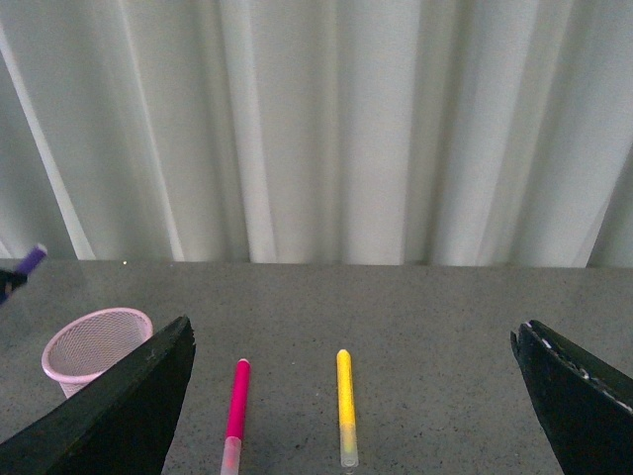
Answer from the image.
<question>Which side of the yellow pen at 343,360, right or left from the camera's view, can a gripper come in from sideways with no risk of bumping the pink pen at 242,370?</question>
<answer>right</answer>
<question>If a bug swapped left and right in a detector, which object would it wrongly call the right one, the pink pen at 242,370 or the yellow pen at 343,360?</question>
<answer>the pink pen</answer>
